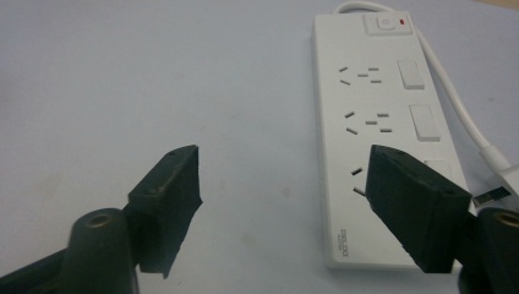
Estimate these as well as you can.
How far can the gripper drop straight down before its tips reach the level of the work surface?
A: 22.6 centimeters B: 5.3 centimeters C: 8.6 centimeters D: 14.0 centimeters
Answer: C
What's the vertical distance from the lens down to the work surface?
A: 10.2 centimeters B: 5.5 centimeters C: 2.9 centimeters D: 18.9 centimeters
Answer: D
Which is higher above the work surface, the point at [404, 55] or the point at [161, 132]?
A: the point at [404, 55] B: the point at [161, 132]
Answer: A
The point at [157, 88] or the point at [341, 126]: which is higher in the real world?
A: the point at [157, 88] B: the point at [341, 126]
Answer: B
